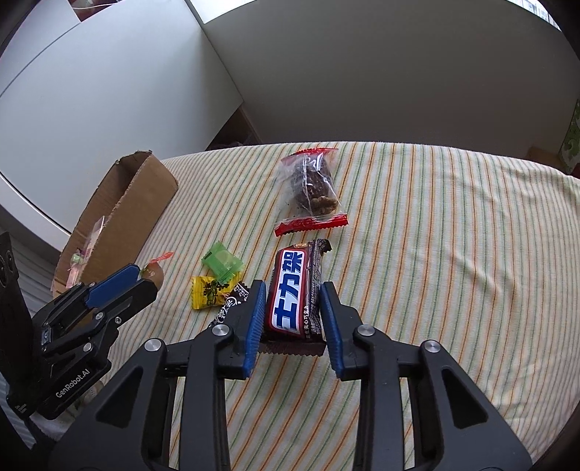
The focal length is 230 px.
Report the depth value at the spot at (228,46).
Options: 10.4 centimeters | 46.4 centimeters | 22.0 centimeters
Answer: 46.4 centimeters
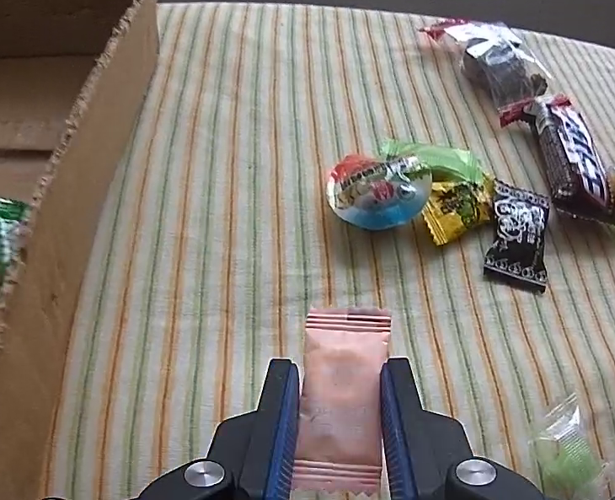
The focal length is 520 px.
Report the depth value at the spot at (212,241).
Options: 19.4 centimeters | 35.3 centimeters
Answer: 19.4 centimeters
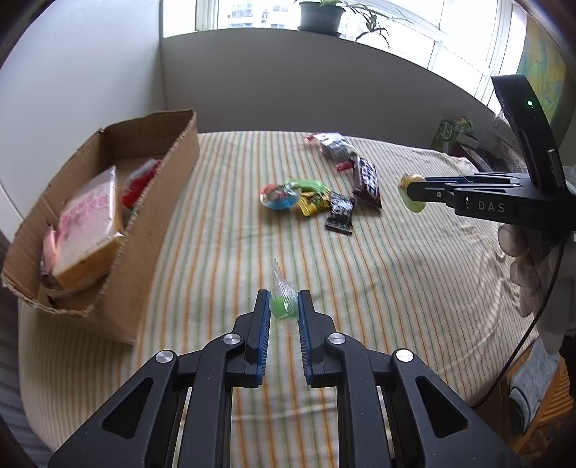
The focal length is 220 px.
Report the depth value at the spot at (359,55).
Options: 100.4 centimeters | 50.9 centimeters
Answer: 50.9 centimeters
